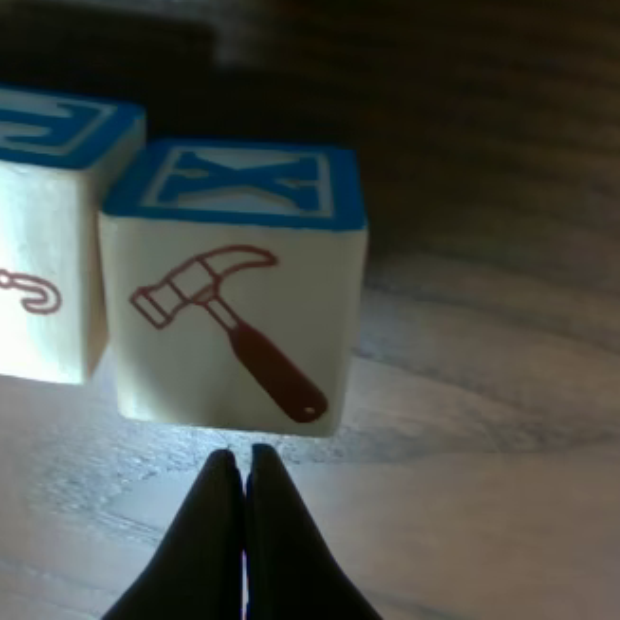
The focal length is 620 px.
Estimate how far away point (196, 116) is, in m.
0.092
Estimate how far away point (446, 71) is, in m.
0.085
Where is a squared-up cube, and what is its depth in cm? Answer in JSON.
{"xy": [232, 218], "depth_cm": 6.8}
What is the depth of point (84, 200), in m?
0.069
